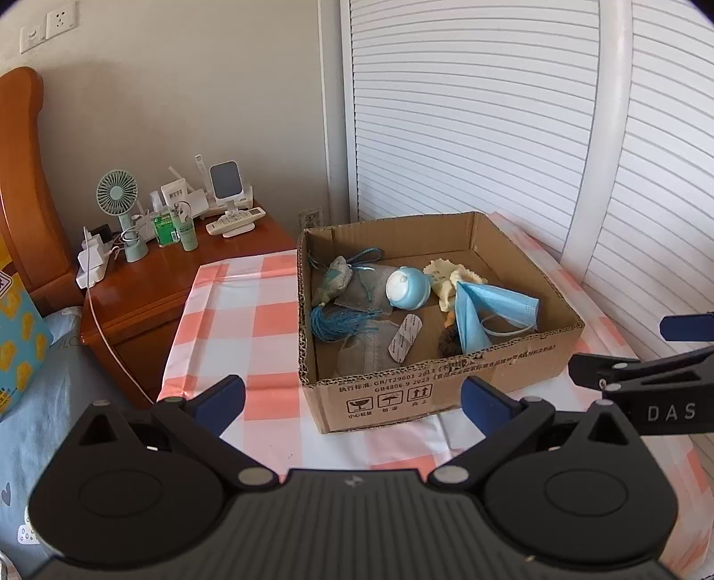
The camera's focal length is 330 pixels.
Estimate the camera's range to the surface at <316, 118>. Reply in plain English. Answer: The z-distance from the camera to the surface at <316, 118> is 907 millimetres.
please estimate depth for the surface at <338, 101>
Reply in plain English. Answer: The surface at <338, 101> appears at a camera distance of 888 millimetres.
In terms of distance from the camera, does the surface at <420, 19> exceed the surface at <108, 131>? Answer: No
